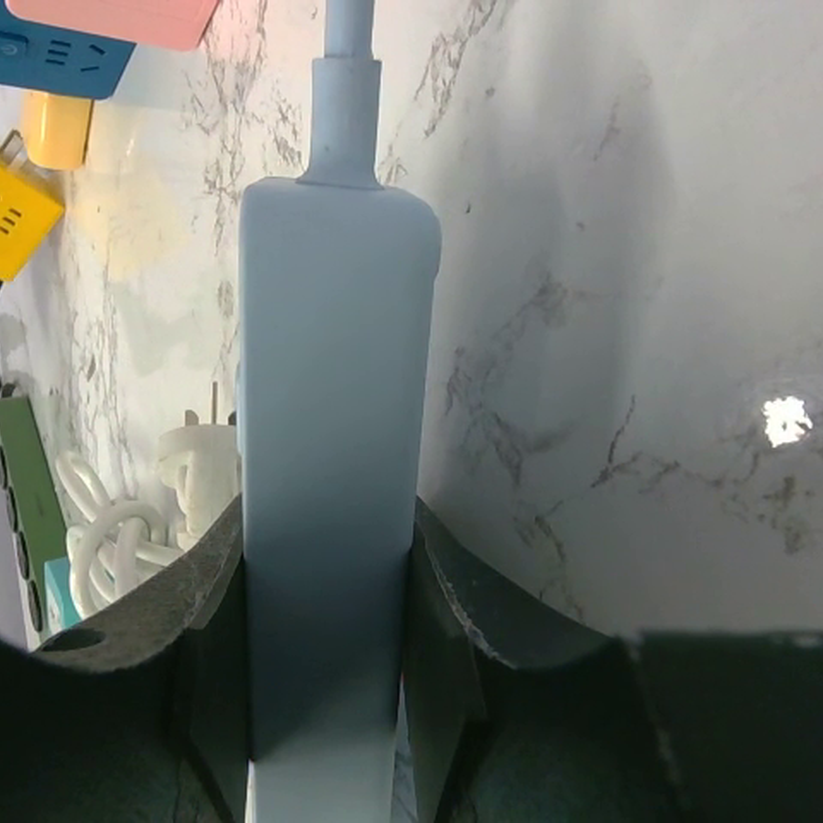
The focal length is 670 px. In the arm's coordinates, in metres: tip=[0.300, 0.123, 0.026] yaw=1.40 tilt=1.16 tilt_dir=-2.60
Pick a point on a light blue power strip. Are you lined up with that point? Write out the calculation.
Light blue power strip: at (335, 343)
Where the gripper would land if it went straight down: (394, 496)
Error right in the picture ≈ 0.046 m (as if seen from straight overhead; perspective puts the point's pixel left of the landing spot)
Error up in the picture ≈ 0.035 m
Picture right, in the arm's axes = (cos(yaw), sin(yaw)) = (cos(1.40), sin(1.40)) = (0.170, 0.985)
Picture up, in the arm's axes = (-sin(yaw), cos(yaw)) = (-0.985, 0.170)
Move = error right * picture right + error up * picture up = 0.046 * (0.170, 0.985) + 0.035 * (-0.985, 0.170) = (-0.027, 0.051) m
Target = tip + move = (0.300, 0.123) + (-0.027, 0.051) = (0.273, 0.174) m
Length of the move = sqrt((-0.027)^2 + 0.051^2) = 0.058 m
Lined up (within 0.02 m)? 0.058 >= 0.02, so no
